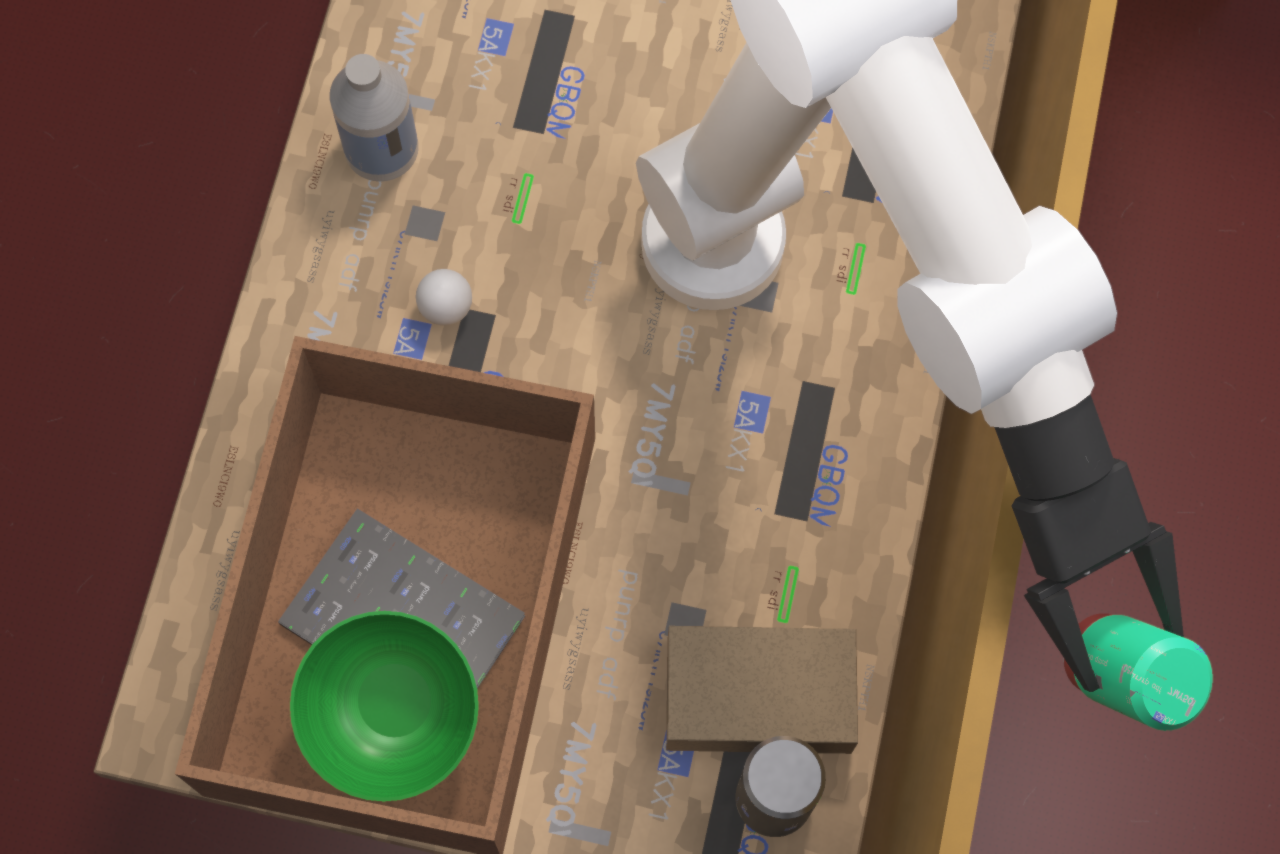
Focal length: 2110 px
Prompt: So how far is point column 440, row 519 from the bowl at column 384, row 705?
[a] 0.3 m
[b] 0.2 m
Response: b

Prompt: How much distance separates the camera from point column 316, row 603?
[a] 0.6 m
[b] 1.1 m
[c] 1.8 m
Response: c

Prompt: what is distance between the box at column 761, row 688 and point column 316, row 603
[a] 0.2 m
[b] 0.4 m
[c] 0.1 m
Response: b

